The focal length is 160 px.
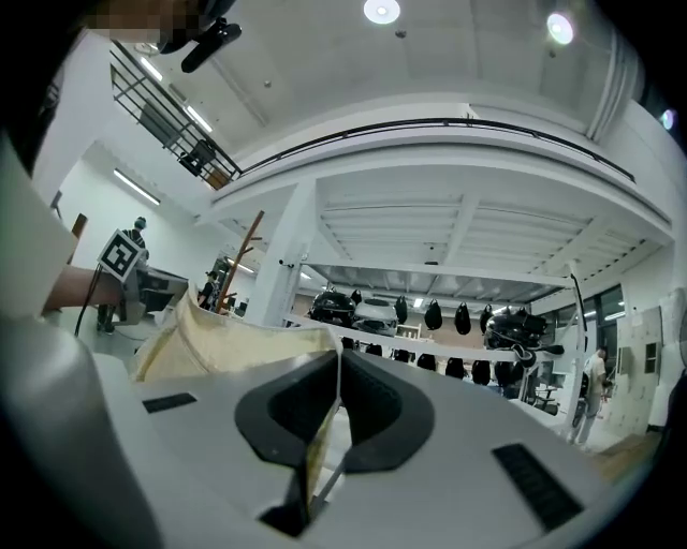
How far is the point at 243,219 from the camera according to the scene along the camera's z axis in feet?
9.838

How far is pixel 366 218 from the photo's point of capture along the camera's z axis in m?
2.253

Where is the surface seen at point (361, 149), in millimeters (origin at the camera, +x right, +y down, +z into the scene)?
(174, -1147, 1330)

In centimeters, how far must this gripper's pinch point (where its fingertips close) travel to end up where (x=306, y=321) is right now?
96.8

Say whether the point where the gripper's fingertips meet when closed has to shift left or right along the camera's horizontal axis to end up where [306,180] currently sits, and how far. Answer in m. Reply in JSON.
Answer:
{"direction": "left", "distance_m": 0.354}

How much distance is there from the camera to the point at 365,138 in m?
1.280

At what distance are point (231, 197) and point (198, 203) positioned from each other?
1.038m

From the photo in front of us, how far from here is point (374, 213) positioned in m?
2.133

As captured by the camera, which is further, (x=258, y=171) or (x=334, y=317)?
(x=258, y=171)

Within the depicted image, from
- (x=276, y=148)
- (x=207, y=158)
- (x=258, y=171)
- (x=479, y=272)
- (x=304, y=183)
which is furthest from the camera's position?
(x=276, y=148)

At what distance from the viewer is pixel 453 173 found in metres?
1.030

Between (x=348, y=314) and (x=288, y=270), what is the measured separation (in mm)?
549

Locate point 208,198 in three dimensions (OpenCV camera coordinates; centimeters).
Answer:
(-267.0, -142.8, 254.6)

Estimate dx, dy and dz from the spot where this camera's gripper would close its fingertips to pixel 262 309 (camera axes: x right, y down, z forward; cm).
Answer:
(-54.4, 21.5, 92.9)

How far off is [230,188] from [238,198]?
1.816ft

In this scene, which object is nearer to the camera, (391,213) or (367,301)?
(367,301)

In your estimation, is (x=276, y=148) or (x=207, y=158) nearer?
(x=207, y=158)

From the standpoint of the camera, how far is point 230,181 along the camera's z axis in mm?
3022

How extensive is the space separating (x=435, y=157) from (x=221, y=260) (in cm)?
573.5

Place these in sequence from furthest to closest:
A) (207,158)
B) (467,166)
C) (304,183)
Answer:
1. (207,158)
2. (304,183)
3. (467,166)

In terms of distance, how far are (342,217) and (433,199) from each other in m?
1.255

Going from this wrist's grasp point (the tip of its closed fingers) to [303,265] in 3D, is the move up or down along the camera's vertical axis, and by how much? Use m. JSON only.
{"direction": "up", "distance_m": 0.092}

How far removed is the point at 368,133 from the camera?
1.886 meters

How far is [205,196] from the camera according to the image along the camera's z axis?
248.0 cm

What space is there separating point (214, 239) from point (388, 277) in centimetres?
473.8

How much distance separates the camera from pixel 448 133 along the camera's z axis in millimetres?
966

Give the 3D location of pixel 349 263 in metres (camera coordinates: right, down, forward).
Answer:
(0.043, -0.047, 1.051)
